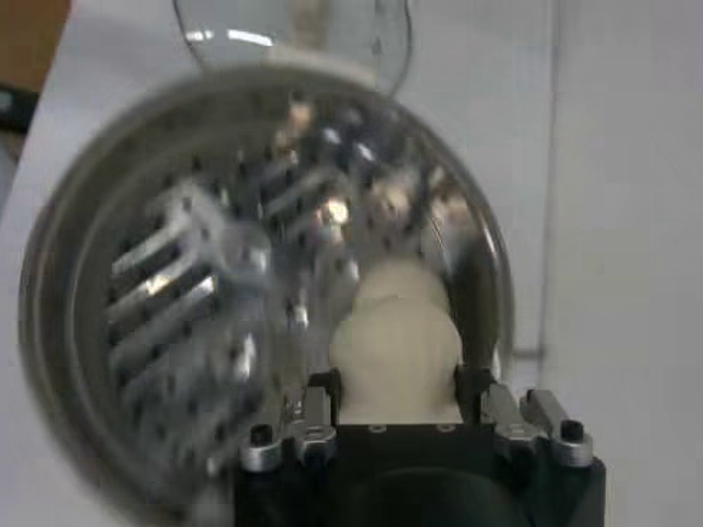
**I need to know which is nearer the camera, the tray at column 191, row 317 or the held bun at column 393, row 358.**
The held bun is nearer the lens.

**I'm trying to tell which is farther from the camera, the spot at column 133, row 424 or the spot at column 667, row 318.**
The spot at column 667, row 318 is further away.

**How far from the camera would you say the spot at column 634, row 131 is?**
It's 53.5 centimeters away.

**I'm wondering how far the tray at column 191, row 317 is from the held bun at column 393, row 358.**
Around 17.6 centimeters.

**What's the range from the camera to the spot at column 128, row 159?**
The camera is 31.3 centimeters from the spot at column 128, row 159.

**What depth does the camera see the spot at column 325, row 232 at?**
Estimated at 37.1 centimeters.

